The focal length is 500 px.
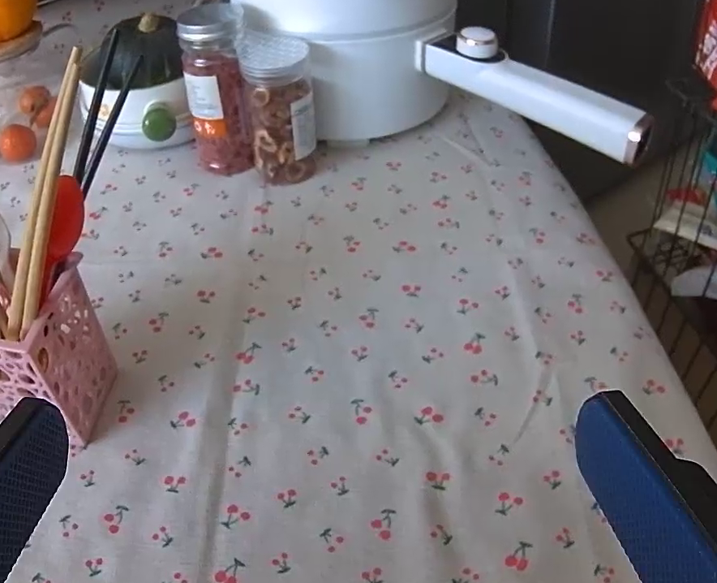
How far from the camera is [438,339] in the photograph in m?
0.407

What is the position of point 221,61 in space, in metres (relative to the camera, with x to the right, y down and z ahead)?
(-0.114, -0.189, 0.463)

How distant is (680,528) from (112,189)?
1.783 ft

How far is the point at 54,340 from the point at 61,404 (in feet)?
0.124

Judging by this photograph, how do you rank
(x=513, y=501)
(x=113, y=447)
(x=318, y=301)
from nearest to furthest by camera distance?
(x=513, y=501), (x=113, y=447), (x=318, y=301)

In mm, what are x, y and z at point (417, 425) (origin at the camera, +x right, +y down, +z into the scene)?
(36, 82, 359)

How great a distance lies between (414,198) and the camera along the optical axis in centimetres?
51.4

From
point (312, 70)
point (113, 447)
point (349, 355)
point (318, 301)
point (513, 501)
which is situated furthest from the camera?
point (312, 70)

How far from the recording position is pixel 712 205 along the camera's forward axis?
0.490 m

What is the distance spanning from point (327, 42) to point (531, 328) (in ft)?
0.934

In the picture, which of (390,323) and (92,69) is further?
(92,69)

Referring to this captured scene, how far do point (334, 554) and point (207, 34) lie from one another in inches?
15.44

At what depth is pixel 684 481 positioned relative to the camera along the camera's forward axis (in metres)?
0.082

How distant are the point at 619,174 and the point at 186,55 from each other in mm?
777

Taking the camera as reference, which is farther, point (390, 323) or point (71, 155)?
point (71, 155)

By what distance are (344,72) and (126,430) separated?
341 millimetres

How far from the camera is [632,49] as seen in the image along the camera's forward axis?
78.9 centimetres

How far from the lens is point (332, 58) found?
48.5 cm

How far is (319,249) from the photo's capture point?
0.471 m

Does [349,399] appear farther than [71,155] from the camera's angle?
No

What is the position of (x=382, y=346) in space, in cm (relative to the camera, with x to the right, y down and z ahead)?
(1.6, 3.7, 40.5)

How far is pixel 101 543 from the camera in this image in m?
0.298

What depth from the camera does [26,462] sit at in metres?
0.090
